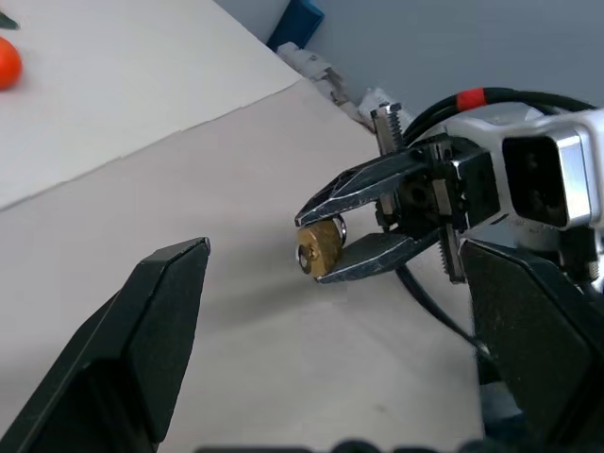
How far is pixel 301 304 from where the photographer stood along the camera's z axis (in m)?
0.296

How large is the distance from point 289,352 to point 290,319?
1.07 inches

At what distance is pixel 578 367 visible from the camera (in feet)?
0.200

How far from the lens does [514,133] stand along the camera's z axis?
0.517 ft

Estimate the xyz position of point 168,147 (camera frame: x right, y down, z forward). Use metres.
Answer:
(-0.114, -0.069, 0.318)

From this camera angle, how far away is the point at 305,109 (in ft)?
1.835

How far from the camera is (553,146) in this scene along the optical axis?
0.461 ft

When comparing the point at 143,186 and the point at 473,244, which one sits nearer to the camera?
the point at 473,244

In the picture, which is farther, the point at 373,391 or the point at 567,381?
the point at 373,391

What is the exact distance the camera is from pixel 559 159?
14.0 centimetres

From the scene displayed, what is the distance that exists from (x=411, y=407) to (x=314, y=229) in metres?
0.212

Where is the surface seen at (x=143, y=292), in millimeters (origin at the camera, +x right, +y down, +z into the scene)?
(-30, 12, 70)

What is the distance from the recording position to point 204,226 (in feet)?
0.937

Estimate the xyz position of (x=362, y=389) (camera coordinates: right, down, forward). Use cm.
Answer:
(4.5, 12.1, 27.7)

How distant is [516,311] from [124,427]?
0.258 ft

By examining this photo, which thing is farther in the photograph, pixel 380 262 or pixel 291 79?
pixel 291 79

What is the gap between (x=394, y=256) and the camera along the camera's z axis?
0.180 meters

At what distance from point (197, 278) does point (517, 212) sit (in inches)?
5.72

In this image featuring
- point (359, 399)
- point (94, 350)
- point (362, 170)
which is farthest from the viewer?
point (359, 399)

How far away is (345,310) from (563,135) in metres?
0.221

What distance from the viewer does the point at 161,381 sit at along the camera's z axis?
0.070m

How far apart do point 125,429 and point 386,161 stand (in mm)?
146

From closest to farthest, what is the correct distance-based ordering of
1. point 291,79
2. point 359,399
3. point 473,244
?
point 473,244
point 359,399
point 291,79
